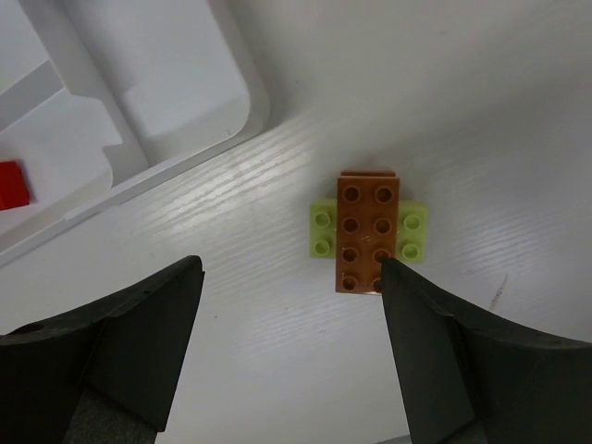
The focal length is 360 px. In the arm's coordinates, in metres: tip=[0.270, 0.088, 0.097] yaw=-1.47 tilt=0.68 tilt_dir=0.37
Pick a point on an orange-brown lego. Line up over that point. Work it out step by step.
Orange-brown lego: pixel (366, 194)
Where the gripper would land: (315, 231)
Offset right in the picture ≈ 0.027 m
Offset up in the picture ≈ 0.023 m
Picture right, in the arm's axes = (cos(yaw), sin(yaw)) = (cos(-1.47), sin(-1.47)) = (0.101, -0.995)
Picture up, in the arm's axes = (-sin(yaw), cos(yaw)) = (0.995, 0.101)
Move = offset right × picture right + offset up × picture up = 0.027 × (0.101, -0.995) + 0.023 × (0.995, 0.101) = (0.026, -0.025) m
Goal = tip + move = (0.270, 0.088) + (0.026, -0.025) = (0.296, 0.063) m
Length of the move = √(0.026² + (-0.025)²) = 0.036 m
Already lined up (within 0.02 m)? 0.036 ≥ 0.02, so no
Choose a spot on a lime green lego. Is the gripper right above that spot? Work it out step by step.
Lime green lego: pixel (324, 208)
Where the gripper would land: (315, 231)
Offset right in the picture ≈ 0.004 m
Offset up in the picture ≈ 0.014 m
Picture right, in the arm's axes = (cos(yaw), sin(yaw)) = (cos(-1.47), sin(-1.47)) = (0.101, -0.995)
Picture up, in the arm's axes = (-sin(yaw), cos(yaw)) = (0.995, 0.101)
Move = offset right × picture right + offset up × picture up = 0.004 × (0.101, -0.995) + 0.014 × (0.995, 0.101) = (0.014, -0.003) m
Goal = tip + move = (0.270, 0.088) + (0.014, -0.003) = (0.284, 0.085) m
Length of the move = √(0.014² + (-0.003)²) = 0.014 m
Lined up (within 0.02 m)? 0.014 < 0.02, so yes
